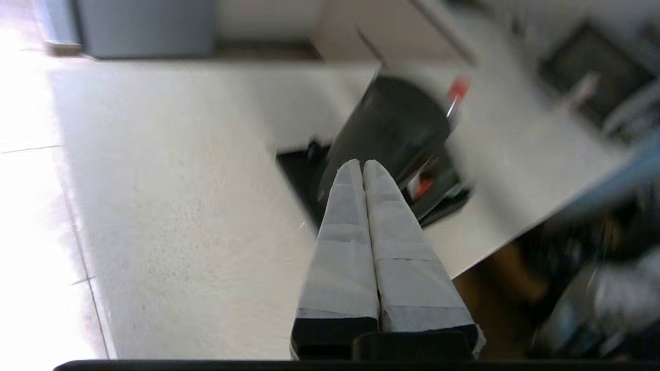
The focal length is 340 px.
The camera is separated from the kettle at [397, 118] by 429 millimetres.
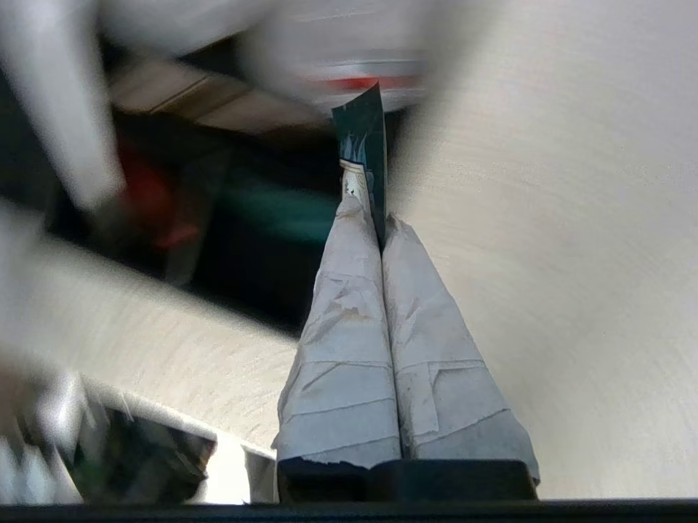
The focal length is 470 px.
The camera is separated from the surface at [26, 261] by 297 millimetres.
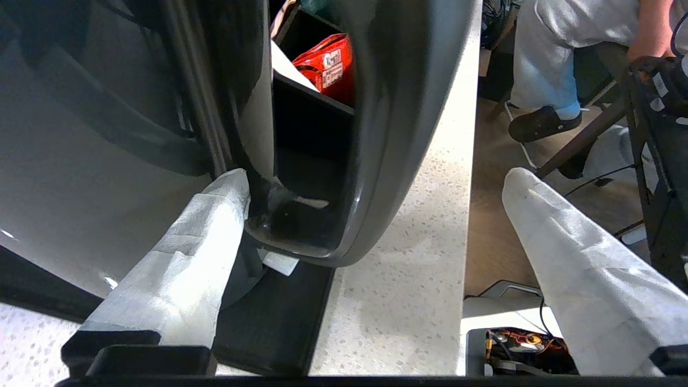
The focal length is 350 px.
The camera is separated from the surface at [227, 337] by 245 millimetres.
